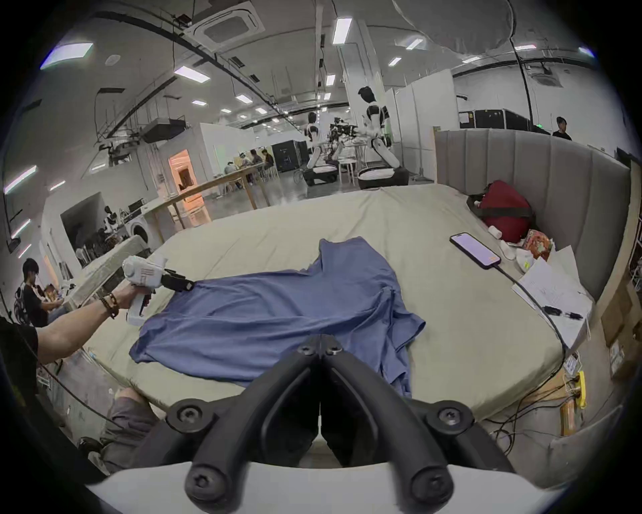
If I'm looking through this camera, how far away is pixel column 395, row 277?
around 15.7 inches
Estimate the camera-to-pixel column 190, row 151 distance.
around 208.9 inches
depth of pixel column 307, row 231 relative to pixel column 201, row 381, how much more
around 18.1 inches
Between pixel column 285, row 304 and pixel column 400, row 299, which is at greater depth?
pixel column 285, row 304
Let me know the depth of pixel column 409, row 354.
around 9.9 inches
